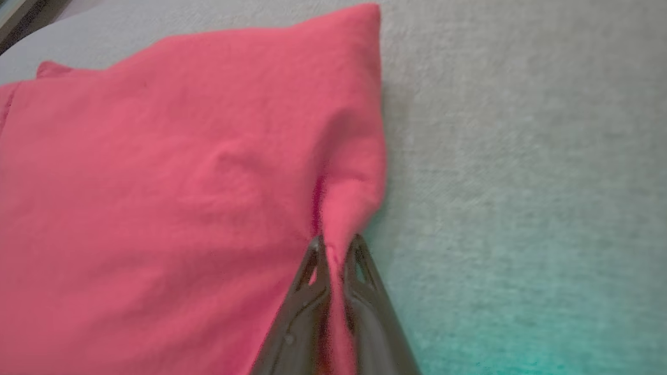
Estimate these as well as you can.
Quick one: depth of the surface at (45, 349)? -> 89 mm
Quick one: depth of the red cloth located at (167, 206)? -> 97 mm
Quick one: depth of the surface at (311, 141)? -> 94 mm
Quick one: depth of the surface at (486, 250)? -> 89 mm
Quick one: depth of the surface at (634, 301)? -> 74 mm
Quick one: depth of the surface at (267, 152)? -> 96 mm
